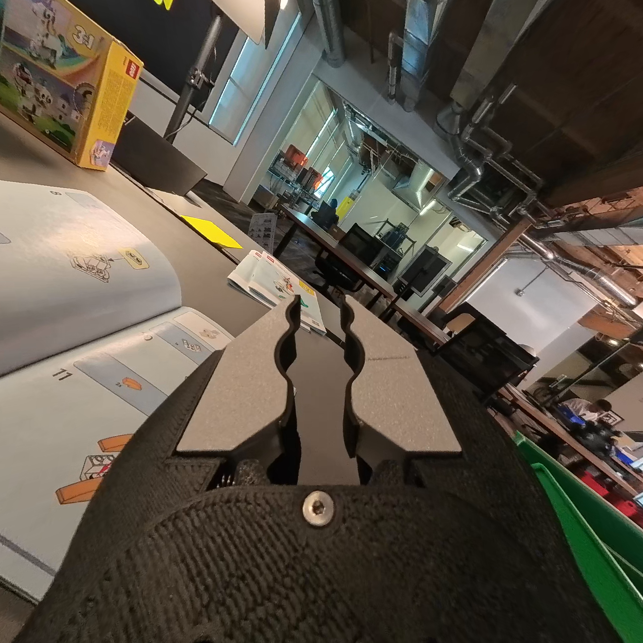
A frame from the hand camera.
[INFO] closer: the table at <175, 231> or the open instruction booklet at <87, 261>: open instruction booklet
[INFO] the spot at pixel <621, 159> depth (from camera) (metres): 2.9
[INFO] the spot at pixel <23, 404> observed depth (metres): 0.1
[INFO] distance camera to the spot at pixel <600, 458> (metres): 2.4
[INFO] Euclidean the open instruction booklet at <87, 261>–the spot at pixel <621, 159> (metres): 4.6
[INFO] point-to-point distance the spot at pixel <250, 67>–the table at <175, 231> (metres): 5.1
